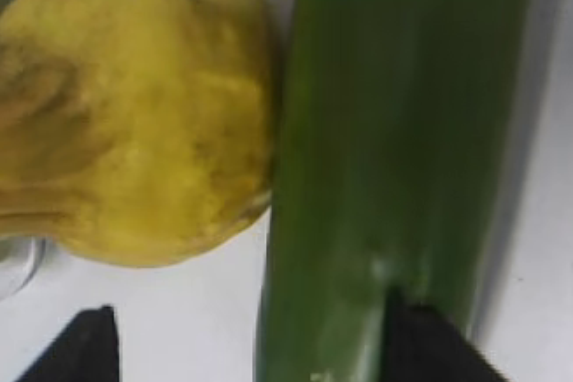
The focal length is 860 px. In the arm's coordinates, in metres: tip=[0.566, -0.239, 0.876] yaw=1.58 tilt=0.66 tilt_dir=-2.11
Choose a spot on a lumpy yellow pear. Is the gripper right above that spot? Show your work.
Lumpy yellow pear: at (109, 127)
Where the gripper would land: (371, 293)
Offset right in the picture ≈ -0.046 m
Offset up in the picture ≈ 0.030 m
Picture right, in the arm's axes = (cos(yaw), sin(yaw)) = (cos(1.58), sin(1.58)) = (-0.009, 1.000)
Picture up, in the arm's axes = (-sin(yaw), cos(yaw)) = (-1.000, -0.009)
Move = offset right × picture right + offset up × picture up = -0.046 × (-0.009, 1.000) + 0.030 × (-1.000, -0.009) = (-0.030, -0.046) m
New position = tip + move = (0.566, -0.239) + (-0.030, -0.046) = (0.536, -0.285) m
Length of the move = √((-0.030)² + (-0.046)²) = 0.055 m
Lined up (within 0.02 m)? 0.055 ≥ 0.02, so no
